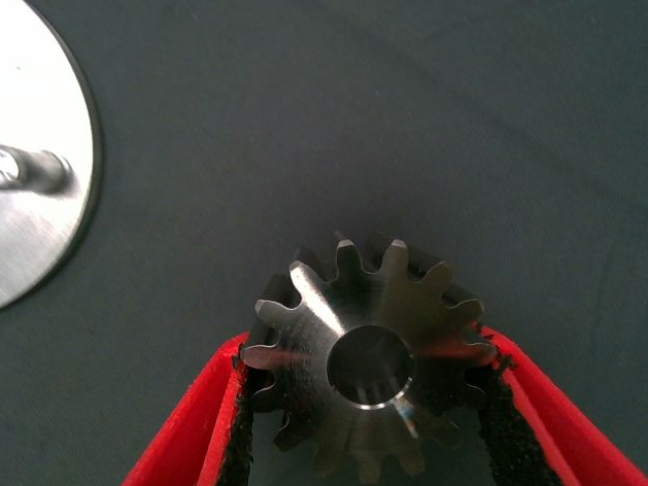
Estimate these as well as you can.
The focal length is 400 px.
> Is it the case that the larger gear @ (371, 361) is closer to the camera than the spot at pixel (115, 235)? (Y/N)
Y
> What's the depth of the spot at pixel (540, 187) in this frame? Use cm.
I'd say 15.9 centimeters.
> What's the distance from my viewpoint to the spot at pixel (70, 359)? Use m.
It's 0.155 meters away.
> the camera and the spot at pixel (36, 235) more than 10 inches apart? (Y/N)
N
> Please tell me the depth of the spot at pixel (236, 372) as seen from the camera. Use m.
Depth: 0.075 meters.
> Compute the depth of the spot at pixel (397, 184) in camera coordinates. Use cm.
I'd say 15.5 centimeters.
